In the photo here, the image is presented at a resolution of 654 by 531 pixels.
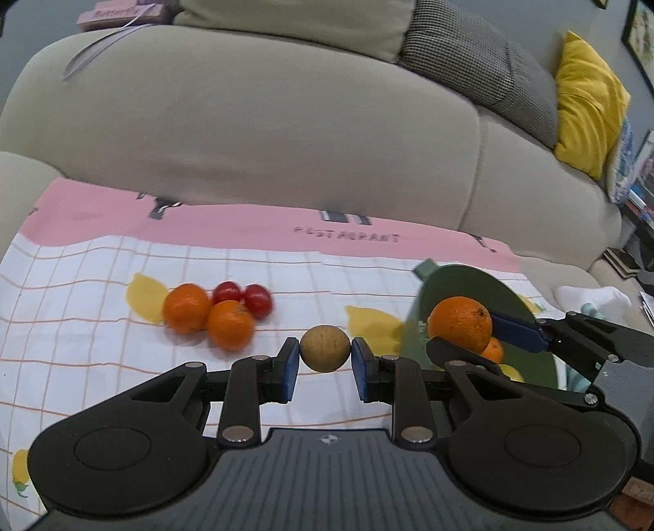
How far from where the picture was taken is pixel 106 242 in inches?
11.62

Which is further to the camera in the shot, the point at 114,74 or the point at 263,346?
the point at 114,74

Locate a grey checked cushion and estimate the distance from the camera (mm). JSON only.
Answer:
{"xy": [482, 70], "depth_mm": 467}

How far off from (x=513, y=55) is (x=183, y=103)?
0.688 m

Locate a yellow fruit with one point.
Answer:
(511, 373)

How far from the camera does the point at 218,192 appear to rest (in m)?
0.443

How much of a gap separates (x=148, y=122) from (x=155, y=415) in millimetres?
463

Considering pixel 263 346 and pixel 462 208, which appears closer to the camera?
pixel 263 346

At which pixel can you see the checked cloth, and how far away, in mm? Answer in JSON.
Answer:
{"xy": [102, 368], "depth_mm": 203}

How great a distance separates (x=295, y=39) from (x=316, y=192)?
282 mm

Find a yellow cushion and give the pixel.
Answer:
(589, 106)

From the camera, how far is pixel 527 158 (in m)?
0.575

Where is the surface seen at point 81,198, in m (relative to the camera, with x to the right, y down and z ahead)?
(-0.374, -0.114, 0.339)

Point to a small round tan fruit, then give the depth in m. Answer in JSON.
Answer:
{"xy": [325, 348], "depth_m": 0.144}

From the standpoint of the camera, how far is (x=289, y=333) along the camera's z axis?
296 mm

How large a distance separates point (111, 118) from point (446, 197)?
61.4 centimetres

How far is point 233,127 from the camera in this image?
405 millimetres

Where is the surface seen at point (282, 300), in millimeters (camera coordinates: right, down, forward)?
(-50, 29, 324)

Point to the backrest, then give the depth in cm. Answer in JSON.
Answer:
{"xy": [266, 135], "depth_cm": 42.4}

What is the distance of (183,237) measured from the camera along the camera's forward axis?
349mm

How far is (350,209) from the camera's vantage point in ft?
1.681

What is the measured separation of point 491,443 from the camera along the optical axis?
0.052 metres

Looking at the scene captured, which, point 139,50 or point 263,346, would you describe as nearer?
point 263,346
